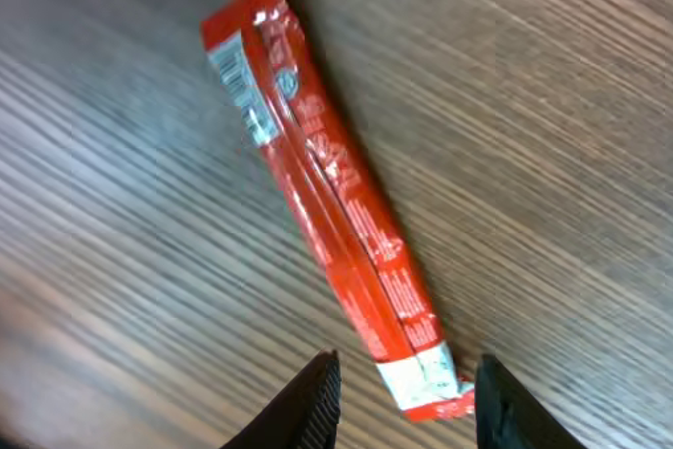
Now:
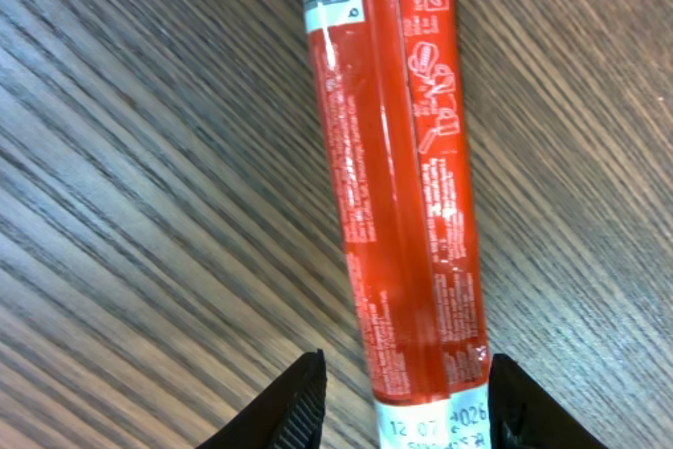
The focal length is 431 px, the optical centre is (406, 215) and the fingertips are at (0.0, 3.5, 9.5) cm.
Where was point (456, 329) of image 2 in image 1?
[407, 308]
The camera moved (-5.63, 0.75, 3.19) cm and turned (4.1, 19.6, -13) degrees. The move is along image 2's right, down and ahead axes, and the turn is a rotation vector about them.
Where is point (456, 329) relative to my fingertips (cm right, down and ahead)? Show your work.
In image 1: (407, 308)
Lens distortion: small
With the camera's turn undone = (407, 308) rotated by (-4.1, -19.6, 13) degrees = (226, 328)
Disparity in x = 226 - 456 = -230 px
Pixels from centre = 226 - 406 = -180 px
Depth = (focal length * move right - pixels from centre * move ahead) / disparity = (431 * (-5.63) - (-180) * 3.19) / (-230) = (-2426.53 - (-574.2)) / (-230) = -1852.33 / (-230) = 8.1 cm
Right of the camera = (x - centre x) * depth / focal length = (456 - 406) * 8.1 / 431 = 0.9 cm
Down from the camera = (y - centre y) * depth / focal length = (329 - 215) * 8.1 / 431 = 2.1 cm
Offset = (right, down, depth) - fingertips = (0.9, 2.1, 8.1) - (0.0, 3.5, 9.5) = (0.9, -1.4, -1.4) cm
If I closed now, would that point be between the fingertips? no
